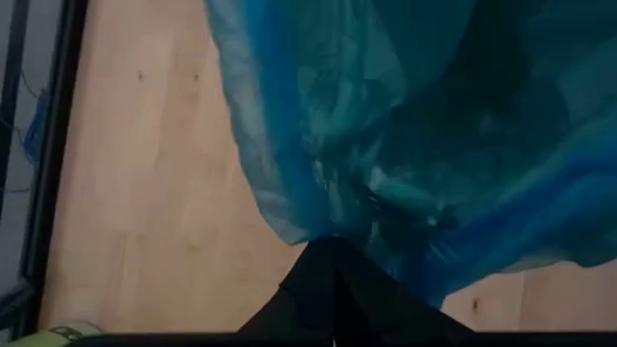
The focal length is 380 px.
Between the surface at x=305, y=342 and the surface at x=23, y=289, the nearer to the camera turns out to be the surface at x=305, y=342.
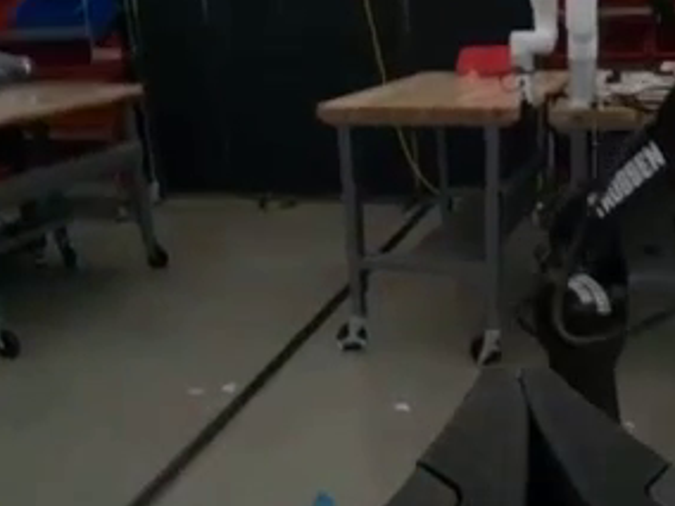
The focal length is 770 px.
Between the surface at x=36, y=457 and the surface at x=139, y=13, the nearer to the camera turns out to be the surface at x=36, y=457.
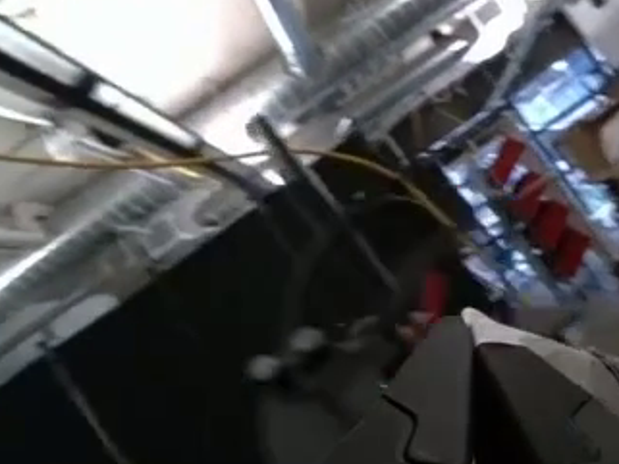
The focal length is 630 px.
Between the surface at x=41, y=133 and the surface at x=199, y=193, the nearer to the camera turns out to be the surface at x=41, y=133.
